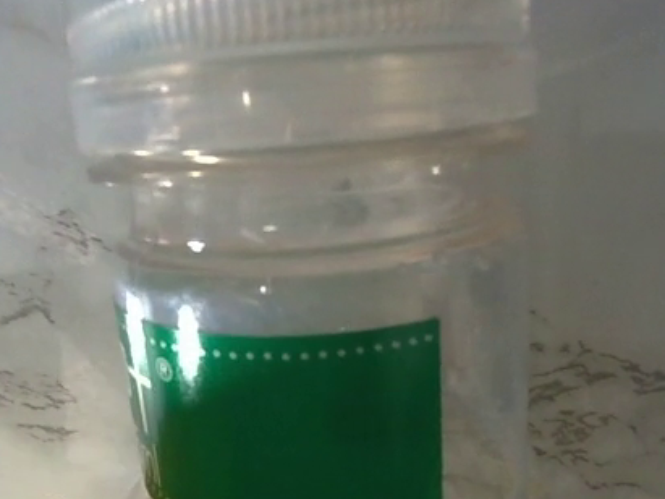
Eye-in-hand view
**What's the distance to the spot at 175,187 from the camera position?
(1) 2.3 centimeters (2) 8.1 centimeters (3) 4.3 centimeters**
(2)

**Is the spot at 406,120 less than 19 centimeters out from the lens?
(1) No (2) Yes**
(2)

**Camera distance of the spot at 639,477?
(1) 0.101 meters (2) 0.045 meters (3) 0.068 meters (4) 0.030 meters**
(1)

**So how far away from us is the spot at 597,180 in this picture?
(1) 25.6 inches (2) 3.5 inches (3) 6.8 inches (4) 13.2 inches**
(2)

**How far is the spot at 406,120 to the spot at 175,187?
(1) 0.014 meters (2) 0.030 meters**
(2)

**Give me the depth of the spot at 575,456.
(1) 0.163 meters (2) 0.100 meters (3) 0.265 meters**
(2)

